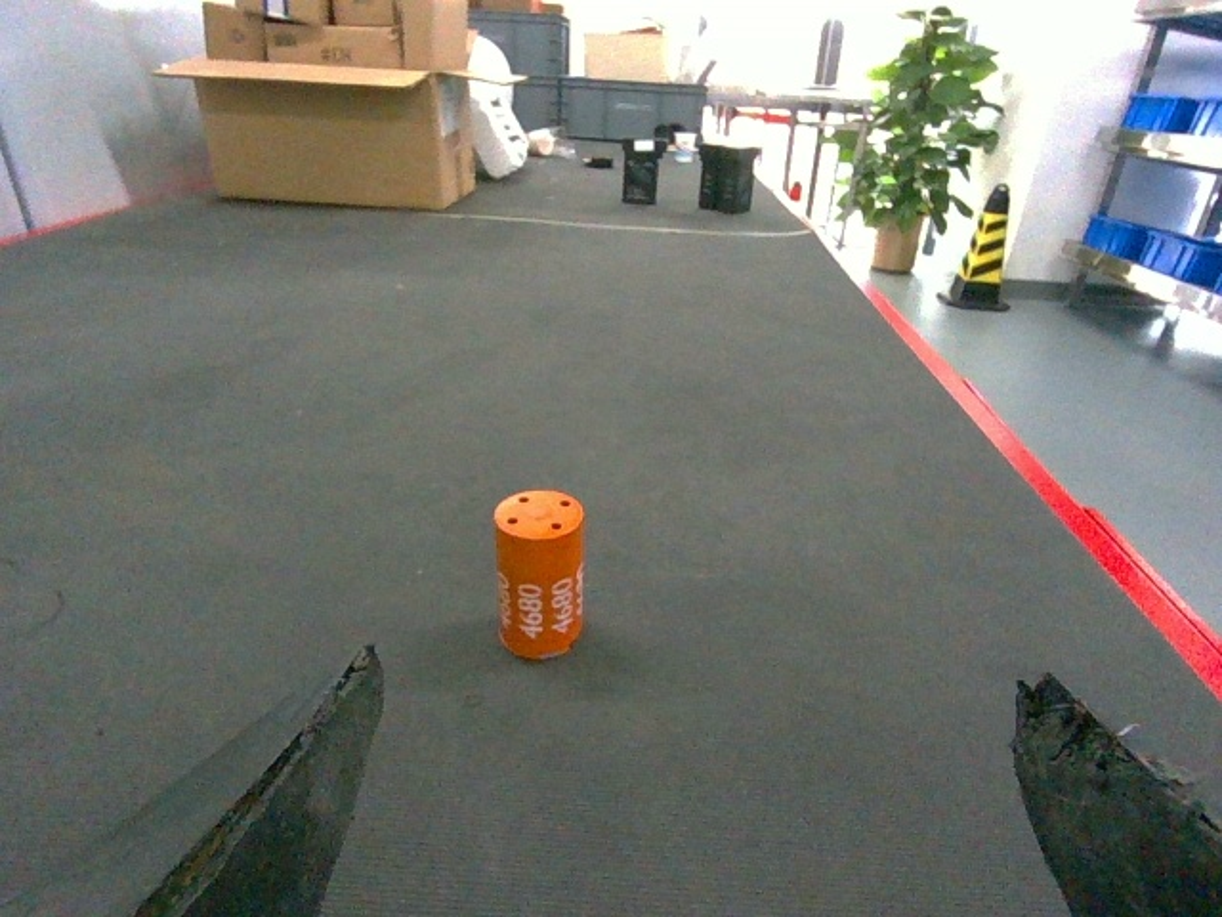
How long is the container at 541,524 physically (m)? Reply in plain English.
I make the container at 541,524 about 0.085 m.
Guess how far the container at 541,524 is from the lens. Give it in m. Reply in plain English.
0.369 m, roughly.
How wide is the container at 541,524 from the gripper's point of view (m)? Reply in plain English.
0.042 m wide.
